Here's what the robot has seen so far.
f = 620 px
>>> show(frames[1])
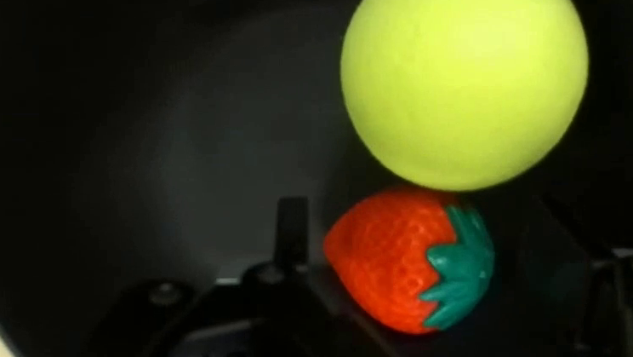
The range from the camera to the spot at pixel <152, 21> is 18.4 centimeters.
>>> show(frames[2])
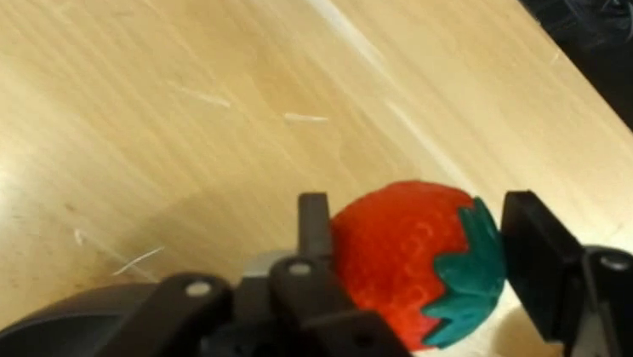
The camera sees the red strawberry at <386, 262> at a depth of 14.3 centimeters.
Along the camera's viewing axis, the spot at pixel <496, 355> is 28.7 centimeters out.
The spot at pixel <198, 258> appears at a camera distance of 27.7 centimeters.
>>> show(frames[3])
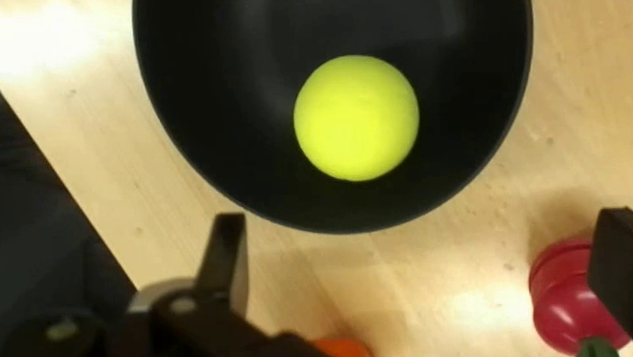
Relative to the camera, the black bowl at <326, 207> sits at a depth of 30.9 centimeters.
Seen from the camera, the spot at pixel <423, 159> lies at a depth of 30.1 centimeters.
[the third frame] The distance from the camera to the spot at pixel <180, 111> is 31.3 centimeters.
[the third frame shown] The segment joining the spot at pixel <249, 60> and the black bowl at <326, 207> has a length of 9.4 centimeters.
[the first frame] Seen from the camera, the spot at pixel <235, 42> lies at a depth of 19.6 centimeters.
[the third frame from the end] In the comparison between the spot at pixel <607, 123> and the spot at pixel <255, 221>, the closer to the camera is the spot at pixel <607, 123>.
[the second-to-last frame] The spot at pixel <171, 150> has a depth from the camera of 26.9 centimeters.
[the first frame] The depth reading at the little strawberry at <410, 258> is 15.7 centimeters.
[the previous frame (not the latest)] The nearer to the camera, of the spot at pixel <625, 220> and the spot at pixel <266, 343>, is the spot at pixel <266, 343>.
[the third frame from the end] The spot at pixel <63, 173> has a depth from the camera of 17.9 centimeters.
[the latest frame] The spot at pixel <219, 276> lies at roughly 12.3 centimeters from the camera.
